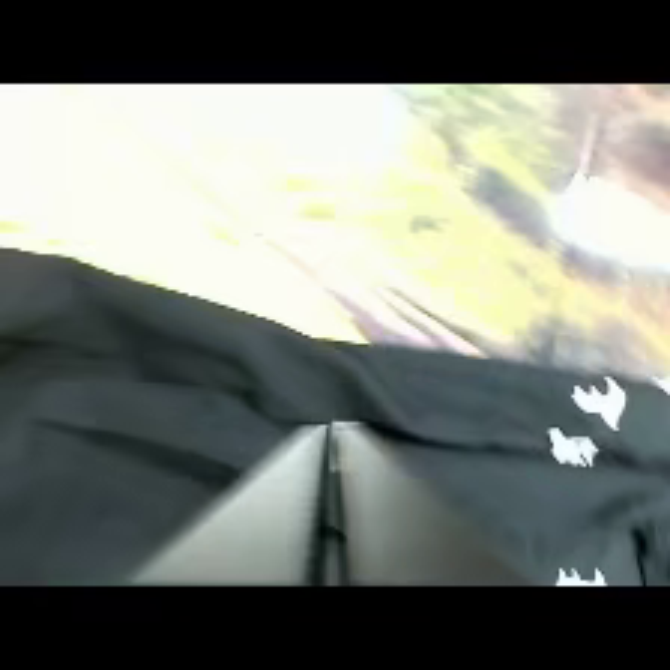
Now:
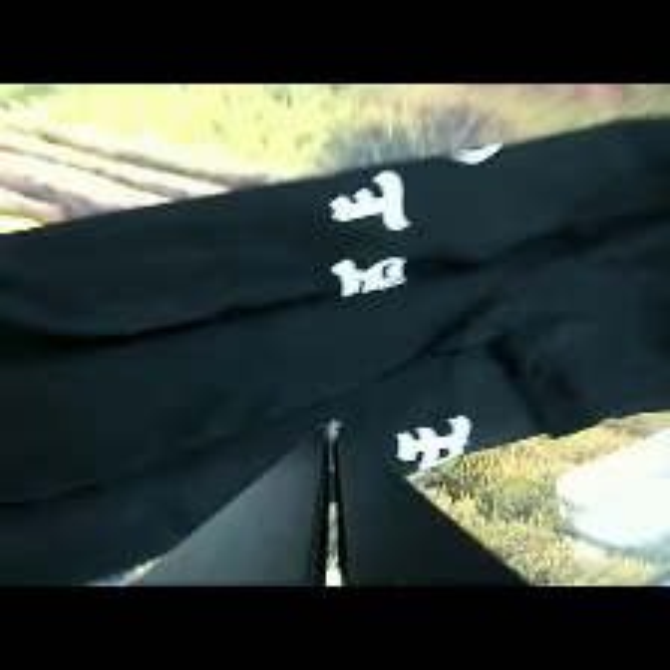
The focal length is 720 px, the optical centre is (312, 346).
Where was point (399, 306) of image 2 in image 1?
[593, 479]
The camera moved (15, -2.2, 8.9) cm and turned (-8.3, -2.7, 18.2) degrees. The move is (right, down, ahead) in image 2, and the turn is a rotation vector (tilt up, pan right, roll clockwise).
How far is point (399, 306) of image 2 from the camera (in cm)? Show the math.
Same point in image 1: (593, 479)
Lens distortion: small
Corrected for the turn = (593, 479) rotated by (8.3, 2.7, -18.2) degrees = (642, 276)
Parallax in x = 642 - 399 = 243 px
Pixels from centre = 642 - 312 = 330 px
Depth = (focal length * move right - pixels from centre * move ahead) / parallax = (720 * 15 - 330 * 8.9) / 243 = (10800 - 2937) / 243 = 7863 / 243 = 32.4 cm
